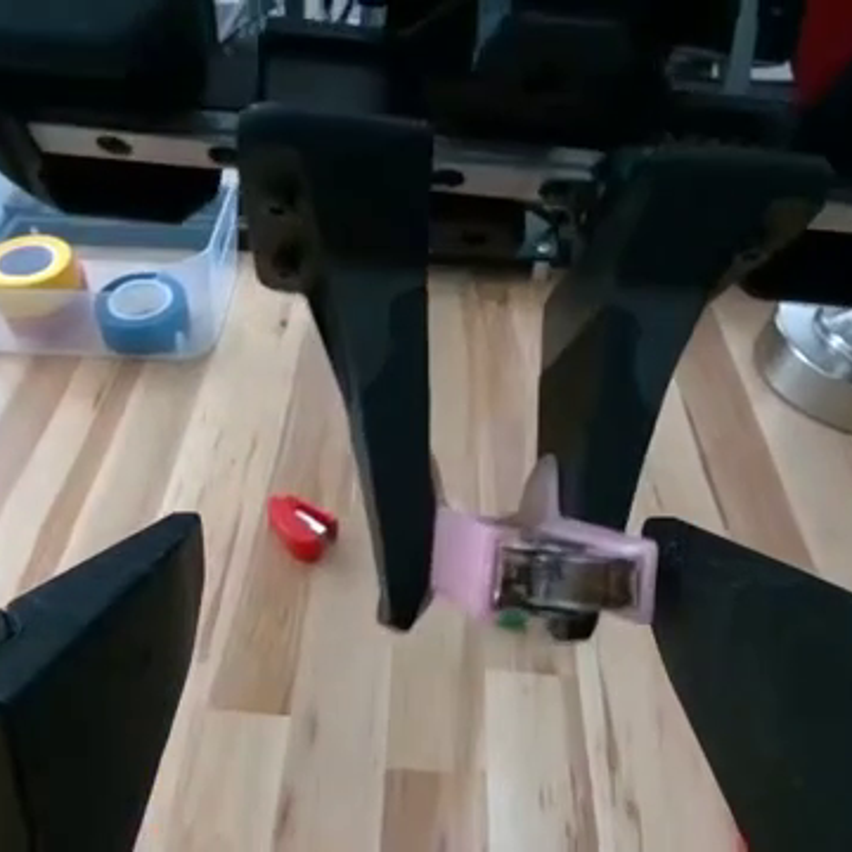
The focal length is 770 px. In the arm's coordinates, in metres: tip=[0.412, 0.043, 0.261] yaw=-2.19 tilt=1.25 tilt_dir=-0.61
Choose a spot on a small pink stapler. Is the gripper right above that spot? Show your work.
Small pink stapler: pixel (545, 571)
Spot straight below the gripper: (428, 566)
Offset right in the image ≈ 0.013 m
Offset up in the image ≈ -0.009 m
Image right, in the arm's axes = (cos(yaw), sin(yaw)) = (cos(-2.19), sin(-2.19)) = (-0.580, -0.814)
Image up, in the arm's axes = (-sin(yaw), cos(yaw)) = (0.814, -0.580)
Move = offset right × image right + offset up × image up = 0.013 × (-0.580, -0.814) + (-0.009) × (0.814, -0.580) = (-0.015, -0.005) m
Goal = tip + move = (0.412, 0.043) + (-0.015, -0.005) = (0.397, 0.038) m
Length of the move = √((-0.015)² + (-0.005)²) = 0.016 m
Lined up (within 0.02 m)? 0.016 < 0.02, so yes
